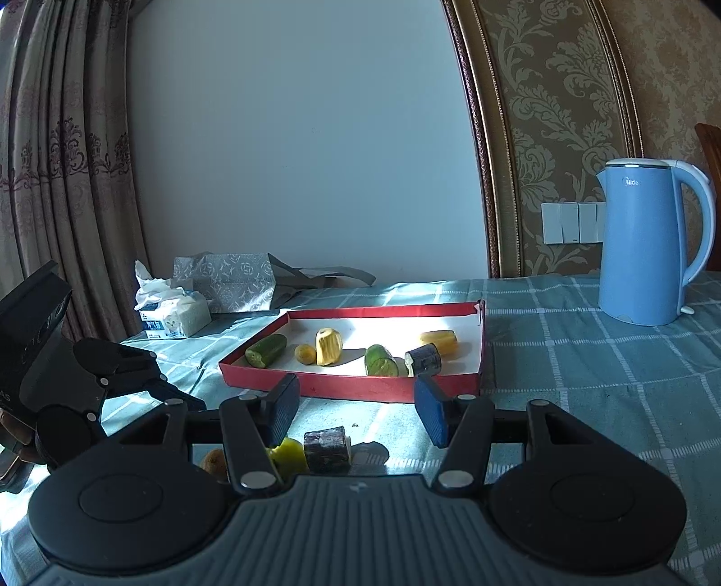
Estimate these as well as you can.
Prompt: I need to know if pixel (x=596, y=286) is closer than 0.32 m to the camera. (yes/no)
Response: No.

Prompt: Compute the depth of pixel (x=417, y=232) in camera coordinates. No need to be exact.
Response: Maybe 0.82 m.

Prompt: What's the depth of pixel (x=353, y=358) in this frame? No need to be exact.
Response: The camera is 0.43 m from pixel (x=353, y=358).

Prompt: i need the depth for pixel (x=483, y=233)
No need to be exact.
Response: It's roughly 0.76 m from the lens.

Prompt: How distant is pixel (x=563, y=150) from pixel (x=610, y=326)? No need to be exact.
Response: Close to 0.41 m.

Prompt: Tell me which of pixel (x=195, y=296) and pixel (x=610, y=326) sits nearer to the lens.
Response: That's pixel (x=610, y=326).

